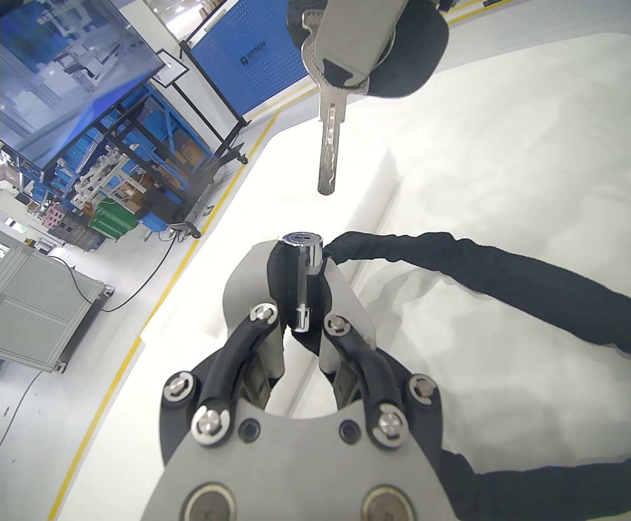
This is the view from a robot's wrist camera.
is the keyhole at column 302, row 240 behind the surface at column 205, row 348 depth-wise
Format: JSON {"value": false}
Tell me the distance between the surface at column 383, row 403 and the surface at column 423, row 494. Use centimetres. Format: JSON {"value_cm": 2.0}
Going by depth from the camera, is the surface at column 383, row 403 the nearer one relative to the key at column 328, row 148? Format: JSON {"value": true}
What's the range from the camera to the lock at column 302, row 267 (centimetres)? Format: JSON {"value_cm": 10.9}
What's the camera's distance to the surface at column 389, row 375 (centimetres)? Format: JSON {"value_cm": 6.8}
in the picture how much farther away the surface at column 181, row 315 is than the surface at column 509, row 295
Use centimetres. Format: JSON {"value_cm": 13.0}
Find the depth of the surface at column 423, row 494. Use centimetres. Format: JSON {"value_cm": 4.7}
